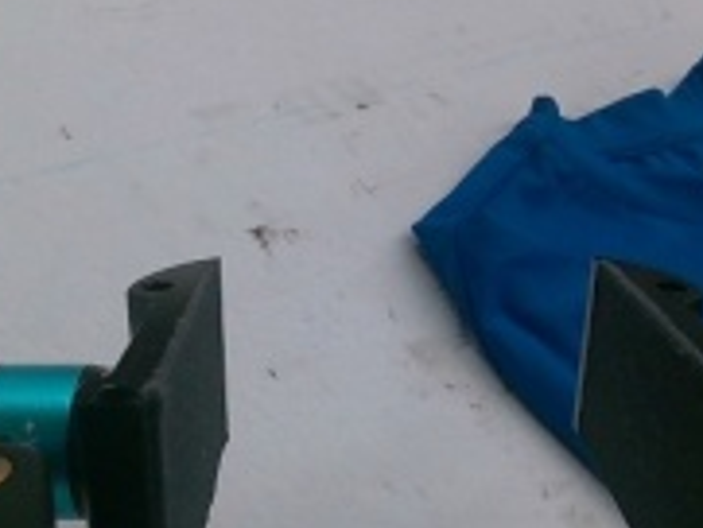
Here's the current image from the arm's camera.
Prompt: Could you estimate how far the spot at x=650, y=196 is from the camera? Report lengths in cm.
Response: 27.6

Prompt: the spot at x=444, y=207 further than 16 cm from cam
Yes or no?
Response: Yes.

Prompt: I'm checking: the spot at x=269, y=297 further than 10 cm from the camera? Yes or no?
Response: Yes.

Prompt: Let me know the depth of the spot at x=689, y=17. Report lengths in cm.
Response: 42.6

Prompt: How far back from the lens is the spot at x=60, y=180? Report lengths in cm.
Response: 20.7

